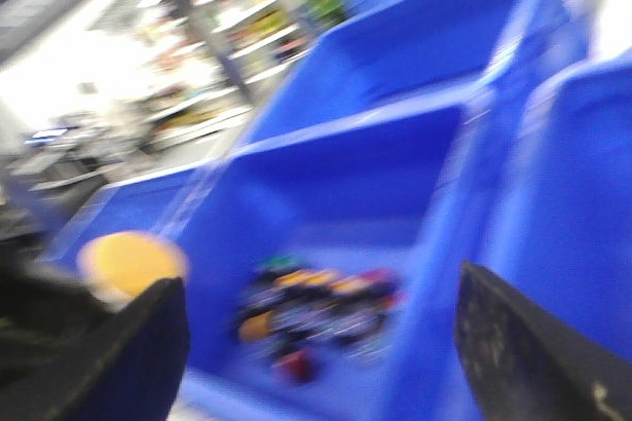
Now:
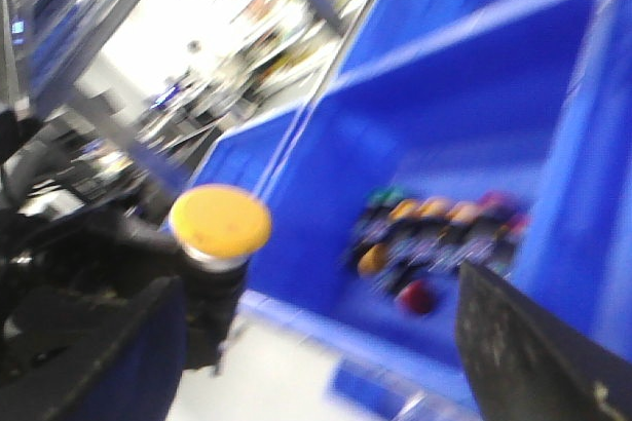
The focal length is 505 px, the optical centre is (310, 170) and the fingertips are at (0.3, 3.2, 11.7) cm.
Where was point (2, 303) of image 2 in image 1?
out of view
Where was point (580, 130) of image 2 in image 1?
[453, 220]
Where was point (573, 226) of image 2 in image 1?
[441, 303]
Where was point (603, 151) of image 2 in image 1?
[466, 240]
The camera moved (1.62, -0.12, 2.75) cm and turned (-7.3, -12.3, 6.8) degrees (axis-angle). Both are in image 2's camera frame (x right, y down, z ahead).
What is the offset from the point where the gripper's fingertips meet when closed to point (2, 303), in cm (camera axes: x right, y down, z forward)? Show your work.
Match in image 1: out of view, so can't triangulate
Estimated depth ≈ 20.2 cm
Right of the camera = (x − centre x) × depth ÷ focal length = (2 − 310) × 20.2 ÷ 505 = -12.3 cm
Down from the camera = (y − centre y) × depth ÷ focal length = (303 − 170) × 20.2 ÷ 505 = 5.3 cm
From the fingertips = (right, down, depth) − fingertips = (-12.3, 5.3, 20.2) − (0.3, 3.2, 11.7) = (-12.6, 2.1, 8.5) cm
Is that point where the fingertips would close? no
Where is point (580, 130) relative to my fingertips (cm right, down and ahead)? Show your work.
Match in image 1: (453, 220)
Lens distortion: small
Corrected for the turn = (453, 220) rotated by (7.3, 12.3, -6.8) degrees = (581, 131)
Disparity in x = 581 − 580 = 1 px, too small to triangulate
Estimated depth ≈ 30.3 cm
Right of the camera ≈ 16.0 cm
Down from the camera ≈ -2.3 cm
From the fingertips = (right, down, depth) − fingertips = (16.0, -2.3, 30.3) − (0.3, 3.2, 11.7) = (15.7, -5.5, 18.6) cm
Is that point where the fingertips would close? no
